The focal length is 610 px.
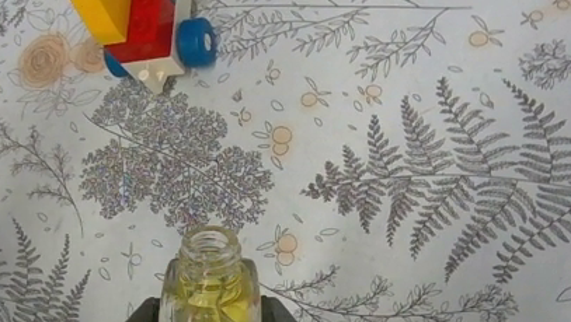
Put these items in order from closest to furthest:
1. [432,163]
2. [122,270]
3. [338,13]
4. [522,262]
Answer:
[522,262]
[432,163]
[122,270]
[338,13]

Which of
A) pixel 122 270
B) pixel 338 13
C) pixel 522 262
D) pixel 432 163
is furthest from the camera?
pixel 338 13

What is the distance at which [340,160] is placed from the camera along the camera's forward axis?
1.046 ft

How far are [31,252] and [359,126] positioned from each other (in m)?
0.204

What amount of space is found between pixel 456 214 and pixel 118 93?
209 millimetres

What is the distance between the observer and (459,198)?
29.6cm

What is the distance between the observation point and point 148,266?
32.4 cm

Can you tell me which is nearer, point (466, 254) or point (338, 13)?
point (466, 254)

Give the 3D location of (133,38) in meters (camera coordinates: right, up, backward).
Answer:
(-0.080, 0.064, -0.321)

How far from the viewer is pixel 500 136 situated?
303 millimetres

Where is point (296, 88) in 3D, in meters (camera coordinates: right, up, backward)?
(0.005, 0.038, -0.340)

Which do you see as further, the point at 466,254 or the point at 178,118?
the point at 178,118

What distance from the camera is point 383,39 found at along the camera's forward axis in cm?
33.7

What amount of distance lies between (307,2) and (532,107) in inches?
5.23

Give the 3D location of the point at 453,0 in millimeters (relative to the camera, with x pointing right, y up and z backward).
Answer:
(85, 81, -335)

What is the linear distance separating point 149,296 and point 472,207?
0.555ft

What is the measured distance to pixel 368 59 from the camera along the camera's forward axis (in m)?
0.335

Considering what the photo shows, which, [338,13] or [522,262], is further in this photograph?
[338,13]

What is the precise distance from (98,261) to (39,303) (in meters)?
0.045

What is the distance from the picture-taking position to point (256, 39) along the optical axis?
1.175ft

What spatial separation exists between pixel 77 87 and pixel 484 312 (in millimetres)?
270

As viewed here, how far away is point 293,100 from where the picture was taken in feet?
1.109

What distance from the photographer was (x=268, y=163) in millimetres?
328
